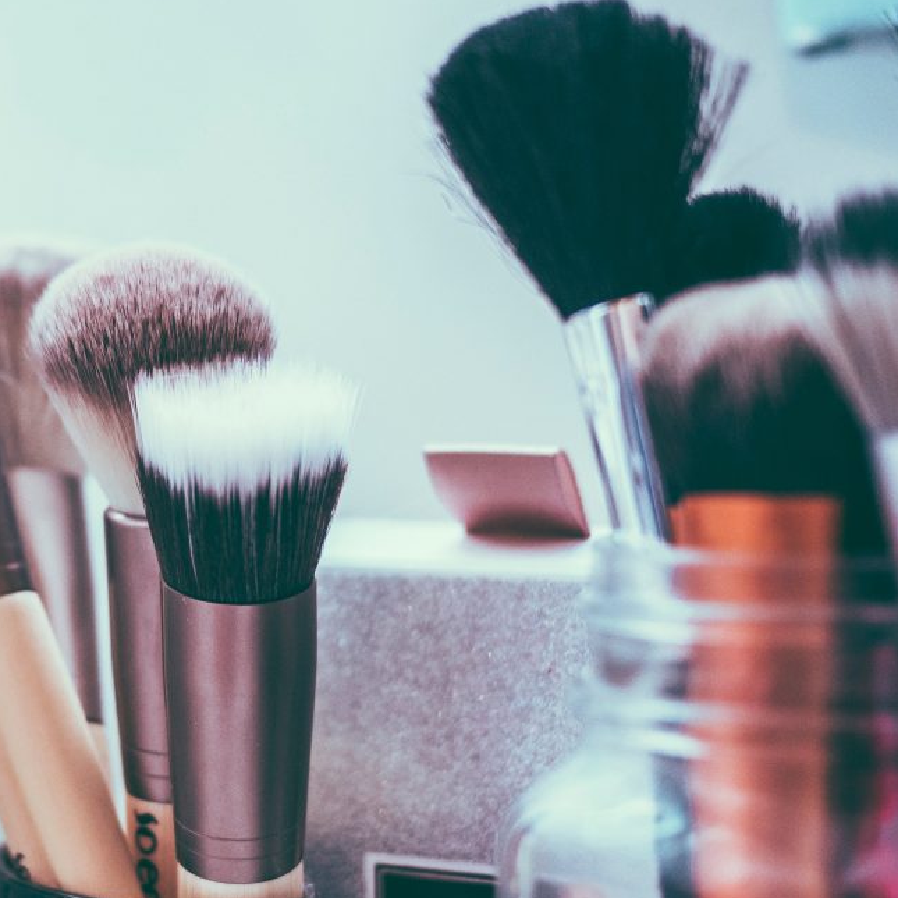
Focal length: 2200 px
the black bristle tip at column 585, row 139 camera depth	35.7 cm
the angled foundation brush at column 96, row 412 camera depth	38.3 cm
required jaw opening for the black bristle tip at column 585, row 139	4.9 cm
